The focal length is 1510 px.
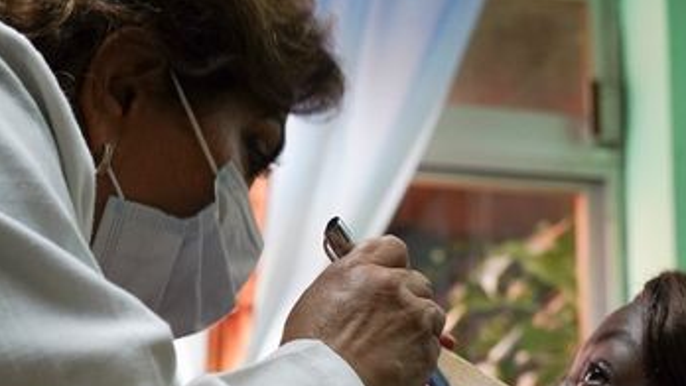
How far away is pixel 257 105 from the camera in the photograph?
1.14 meters

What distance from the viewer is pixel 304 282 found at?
260cm

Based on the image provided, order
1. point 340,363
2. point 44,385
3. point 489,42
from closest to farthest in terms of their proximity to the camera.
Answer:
point 44,385
point 340,363
point 489,42

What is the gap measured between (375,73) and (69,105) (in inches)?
72.7

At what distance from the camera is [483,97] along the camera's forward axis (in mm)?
3081

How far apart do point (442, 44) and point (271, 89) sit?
66.4 inches

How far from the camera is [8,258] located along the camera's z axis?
712 millimetres

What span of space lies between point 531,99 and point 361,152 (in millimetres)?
558

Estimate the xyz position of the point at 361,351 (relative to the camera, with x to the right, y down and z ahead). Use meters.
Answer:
(0.01, 0.09, 0.89)

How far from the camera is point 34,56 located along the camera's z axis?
2.69 feet

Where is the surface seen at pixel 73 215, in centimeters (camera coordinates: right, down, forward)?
(-14, 1, 81)

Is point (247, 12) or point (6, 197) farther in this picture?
point (247, 12)

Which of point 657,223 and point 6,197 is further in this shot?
point 657,223

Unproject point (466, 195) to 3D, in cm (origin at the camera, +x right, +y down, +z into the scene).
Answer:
(25, 1, 306)

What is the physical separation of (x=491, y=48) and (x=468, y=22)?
1.07 feet

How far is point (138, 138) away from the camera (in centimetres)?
107

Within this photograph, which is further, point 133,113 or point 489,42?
point 489,42

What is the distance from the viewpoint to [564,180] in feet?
10.2

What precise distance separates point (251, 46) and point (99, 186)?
15 cm

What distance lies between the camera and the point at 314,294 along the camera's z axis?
0.94m

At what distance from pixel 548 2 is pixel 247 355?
1.13 m

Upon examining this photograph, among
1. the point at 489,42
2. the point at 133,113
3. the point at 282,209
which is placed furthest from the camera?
the point at 489,42

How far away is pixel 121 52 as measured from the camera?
1.03 meters
